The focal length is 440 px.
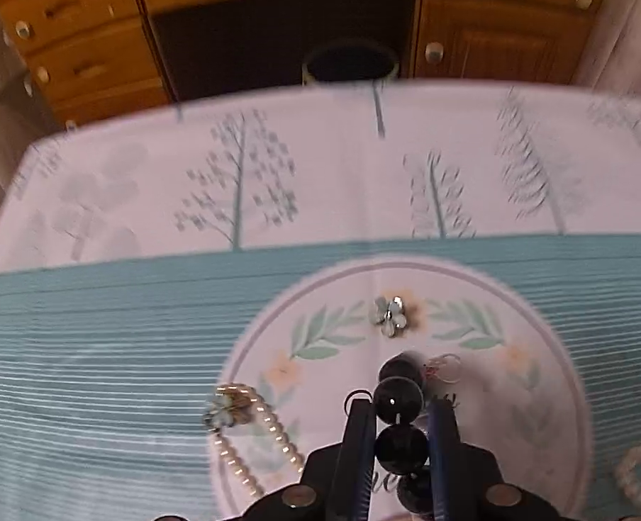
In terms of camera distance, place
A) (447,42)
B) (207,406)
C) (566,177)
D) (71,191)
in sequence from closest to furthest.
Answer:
1. (207,406)
2. (566,177)
3. (71,191)
4. (447,42)

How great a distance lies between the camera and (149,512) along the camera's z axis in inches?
7.85

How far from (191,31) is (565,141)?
716mm

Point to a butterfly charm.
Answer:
(223, 416)

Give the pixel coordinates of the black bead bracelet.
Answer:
[399,401]

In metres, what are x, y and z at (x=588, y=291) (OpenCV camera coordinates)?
(0.164, 0.017, 0.232)

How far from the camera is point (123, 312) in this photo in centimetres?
26.1

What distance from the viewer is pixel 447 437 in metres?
0.094

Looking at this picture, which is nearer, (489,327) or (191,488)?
(191,488)

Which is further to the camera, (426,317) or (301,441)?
(426,317)

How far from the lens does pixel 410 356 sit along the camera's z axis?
227 mm

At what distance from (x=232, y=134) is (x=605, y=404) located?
31.8 centimetres

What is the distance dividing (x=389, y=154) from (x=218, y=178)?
122 mm

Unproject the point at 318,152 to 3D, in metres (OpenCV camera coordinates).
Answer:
(-0.003, -0.077, 0.307)

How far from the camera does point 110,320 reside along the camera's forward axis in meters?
0.259

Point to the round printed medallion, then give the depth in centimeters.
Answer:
(485, 288), 24.2 centimeters

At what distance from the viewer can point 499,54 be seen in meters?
0.730

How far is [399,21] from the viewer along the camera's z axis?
27.82 inches

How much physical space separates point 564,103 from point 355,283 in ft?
0.819

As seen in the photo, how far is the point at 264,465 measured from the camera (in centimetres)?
20.7
